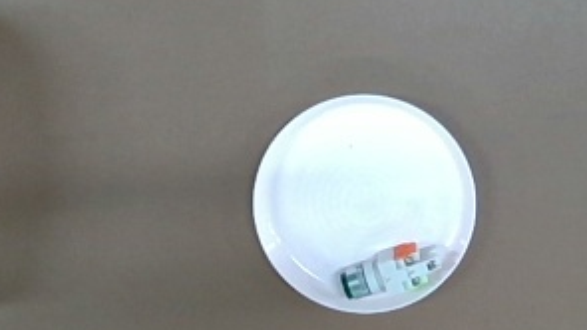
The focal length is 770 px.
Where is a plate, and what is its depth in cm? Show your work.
Position in the image: (361, 179)
Edges: (253, 204), (474, 204)
Size in pixels = 474 − 253 = 221 px
Real size ≈ 18.4 cm
Distance from the camera = focal length × real size / size in pixels = 770 × 18.4 / 221 = 64.1 cm
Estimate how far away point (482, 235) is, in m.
0.659
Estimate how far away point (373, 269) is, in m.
0.640
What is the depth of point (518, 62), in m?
0.636
